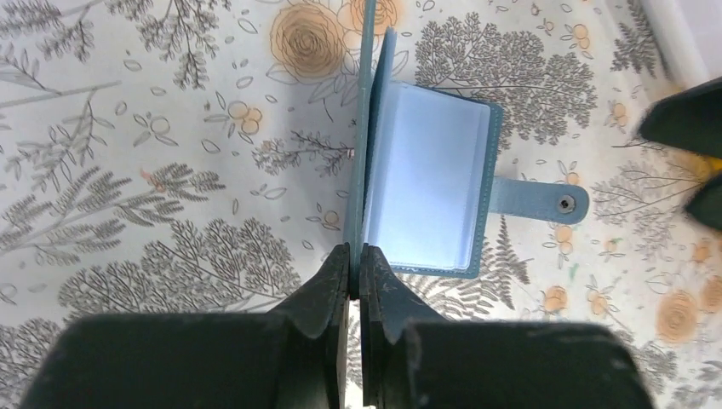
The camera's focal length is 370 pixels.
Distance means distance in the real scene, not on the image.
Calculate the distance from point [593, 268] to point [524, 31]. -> 0.164m
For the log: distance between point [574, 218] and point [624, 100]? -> 0.121m
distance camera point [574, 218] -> 0.191m
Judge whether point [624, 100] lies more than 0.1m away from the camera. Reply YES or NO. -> YES
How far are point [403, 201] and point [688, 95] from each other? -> 0.124m
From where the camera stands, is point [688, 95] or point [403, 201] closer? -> point [688, 95]
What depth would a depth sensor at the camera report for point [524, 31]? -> 0.225m
